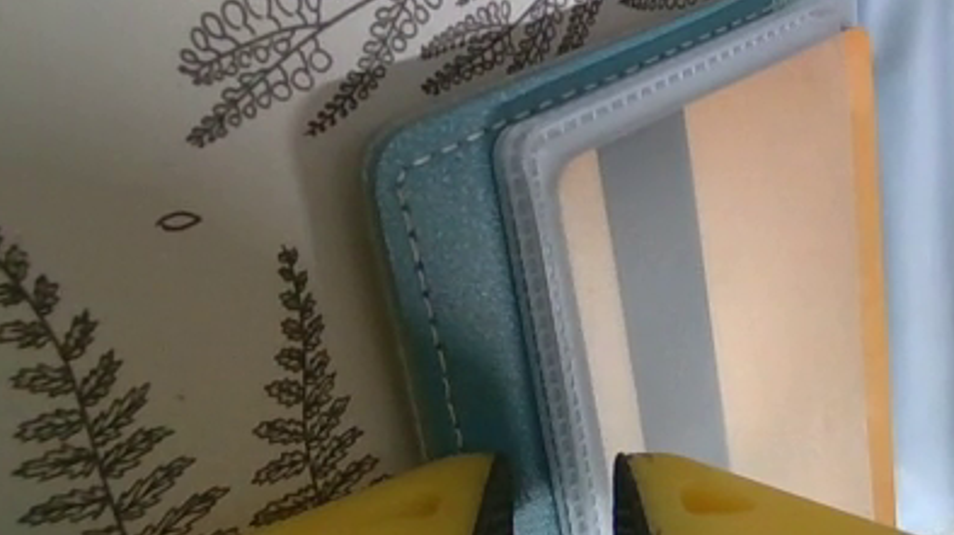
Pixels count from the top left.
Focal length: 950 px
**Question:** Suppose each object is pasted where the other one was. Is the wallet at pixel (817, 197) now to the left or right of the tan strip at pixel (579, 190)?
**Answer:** left

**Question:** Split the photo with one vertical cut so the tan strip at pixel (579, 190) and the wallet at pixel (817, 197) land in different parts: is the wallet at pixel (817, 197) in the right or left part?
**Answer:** right

